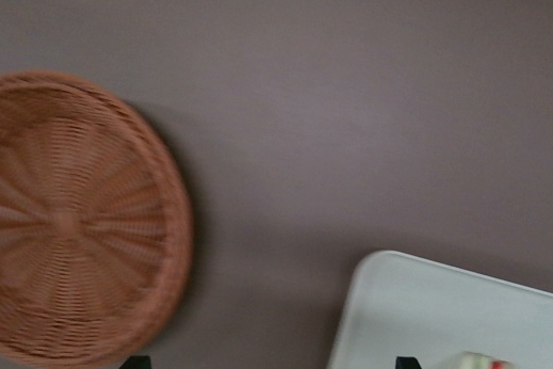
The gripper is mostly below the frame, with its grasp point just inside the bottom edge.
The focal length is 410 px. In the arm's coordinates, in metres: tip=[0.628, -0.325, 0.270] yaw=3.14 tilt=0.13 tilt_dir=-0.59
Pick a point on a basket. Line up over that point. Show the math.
Basket: at (78, 212)
Spot straight below the gripper: (321, 256)
Gap right in the image ~ -0.255 m
Gap up in the image ~ 0.047 m
Image right, in the arm's axes = (cos(yaw), sin(yaw)) = (cos(3.14), sin(3.14)) = (-1.000, 0.002)
Image up, in the arm's axes = (-sin(yaw), cos(yaw)) = (-0.002, -1.000)
Move = gap right * image right + gap up * image up = -0.255 * (-1.000, 0.002) + 0.047 * (-0.002, -1.000) = (0.255, -0.048) m
Target = tip + move = (0.628, -0.325) + (0.255, -0.048) = (0.883, -0.373) m
Length of the move = sqrt(0.255**2 + (-0.048)**2) = 0.259 m
Lined up before moving (within 0.02 m)? 0.259 >= 0.02, so no
